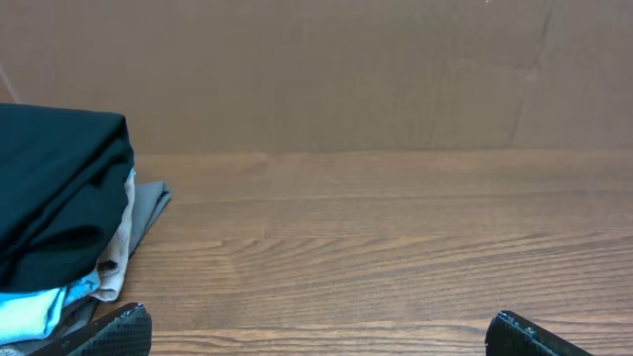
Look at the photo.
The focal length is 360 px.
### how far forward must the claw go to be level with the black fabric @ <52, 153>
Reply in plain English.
Something like 8.9 in.

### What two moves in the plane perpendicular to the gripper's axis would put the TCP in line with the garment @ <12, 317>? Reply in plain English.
In the gripper's frame, pointing the fingers straight at the garment @ <12, 317> calls for a shift of 8.5 in to the left and 4.4 in down.

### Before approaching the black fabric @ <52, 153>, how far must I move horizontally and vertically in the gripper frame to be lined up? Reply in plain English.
You'd move 9.4 in to the left and 1.2 in down.

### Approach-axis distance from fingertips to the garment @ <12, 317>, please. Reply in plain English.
About 4.5 in.

